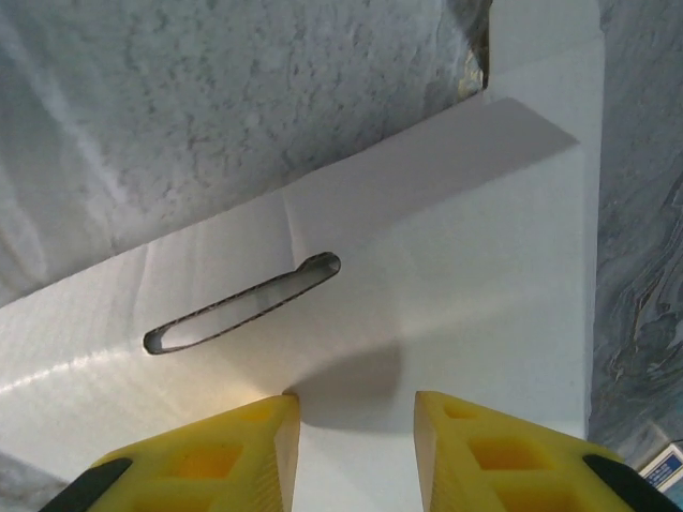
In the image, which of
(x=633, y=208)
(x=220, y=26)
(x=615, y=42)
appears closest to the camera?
(x=220, y=26)

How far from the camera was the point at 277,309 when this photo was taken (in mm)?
76

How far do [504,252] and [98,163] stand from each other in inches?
3.32

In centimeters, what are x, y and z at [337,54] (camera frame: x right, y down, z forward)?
(-0.1, -4.2, 8.7)

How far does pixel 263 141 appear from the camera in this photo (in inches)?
3.71

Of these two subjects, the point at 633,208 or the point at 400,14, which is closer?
the point at 400,14

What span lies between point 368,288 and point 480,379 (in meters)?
0.043

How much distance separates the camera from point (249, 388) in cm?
8.6

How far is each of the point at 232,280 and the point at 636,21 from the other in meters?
0.112

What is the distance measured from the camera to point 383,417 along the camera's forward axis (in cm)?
9.9

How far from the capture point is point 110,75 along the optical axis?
7.9cm

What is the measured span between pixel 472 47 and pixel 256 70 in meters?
0.048

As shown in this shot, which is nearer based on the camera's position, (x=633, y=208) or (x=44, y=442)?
(x=44, y=442)

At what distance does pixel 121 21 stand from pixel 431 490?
10.0 centimetres

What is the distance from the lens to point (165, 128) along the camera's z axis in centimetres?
8.7

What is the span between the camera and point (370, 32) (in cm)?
8.6

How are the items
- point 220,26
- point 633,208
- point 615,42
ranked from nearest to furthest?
point 220,26 → point 615,42 → point 633,208

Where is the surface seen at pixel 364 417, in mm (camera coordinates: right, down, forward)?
(5, 37, 97)

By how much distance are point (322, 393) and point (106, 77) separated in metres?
0.076

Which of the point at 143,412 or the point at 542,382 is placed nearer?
the point at 143,412

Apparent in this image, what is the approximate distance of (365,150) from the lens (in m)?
0.101

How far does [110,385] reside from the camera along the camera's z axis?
0.079 m

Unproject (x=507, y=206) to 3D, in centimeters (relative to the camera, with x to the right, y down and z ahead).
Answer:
(2.9, -0.9, 7.3)
